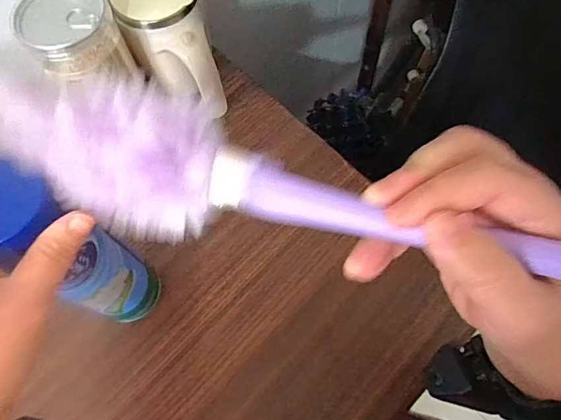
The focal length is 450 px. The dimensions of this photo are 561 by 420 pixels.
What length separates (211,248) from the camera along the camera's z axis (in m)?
0.481

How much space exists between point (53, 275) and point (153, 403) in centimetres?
23.6

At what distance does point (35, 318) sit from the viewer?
0.227 m

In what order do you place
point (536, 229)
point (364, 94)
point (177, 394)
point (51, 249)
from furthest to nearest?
point (364, 94) > point (177, 394) > point (51, 249) > point (536, 229)

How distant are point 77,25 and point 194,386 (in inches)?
13.63

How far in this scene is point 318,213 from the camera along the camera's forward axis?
0.697 feet

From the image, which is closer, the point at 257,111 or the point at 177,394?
the point at 177,394

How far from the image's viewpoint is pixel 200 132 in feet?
0.755

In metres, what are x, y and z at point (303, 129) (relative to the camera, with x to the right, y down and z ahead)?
(0.028, -0.098, 0.540)

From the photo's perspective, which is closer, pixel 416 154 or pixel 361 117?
pixel 416 154

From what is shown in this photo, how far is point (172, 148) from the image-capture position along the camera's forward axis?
0.222 meters

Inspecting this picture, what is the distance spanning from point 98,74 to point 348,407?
38.8 cm

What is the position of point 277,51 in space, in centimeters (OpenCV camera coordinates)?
(-0.6, -32.0, 88.6)

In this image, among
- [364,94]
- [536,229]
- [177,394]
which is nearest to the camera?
[536,229]

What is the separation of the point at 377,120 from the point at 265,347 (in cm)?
43.3

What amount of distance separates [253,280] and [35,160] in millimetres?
269

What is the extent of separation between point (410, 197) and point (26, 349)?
0.198 metres

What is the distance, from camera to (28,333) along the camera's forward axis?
0.224m

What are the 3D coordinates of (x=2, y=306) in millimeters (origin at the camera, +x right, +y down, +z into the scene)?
(-135, 47, 219)

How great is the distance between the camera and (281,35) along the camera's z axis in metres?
0.871

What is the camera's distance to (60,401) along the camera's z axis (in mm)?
424

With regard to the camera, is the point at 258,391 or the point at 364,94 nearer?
the point at 258,391

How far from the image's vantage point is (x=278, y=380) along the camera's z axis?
1.402 ft
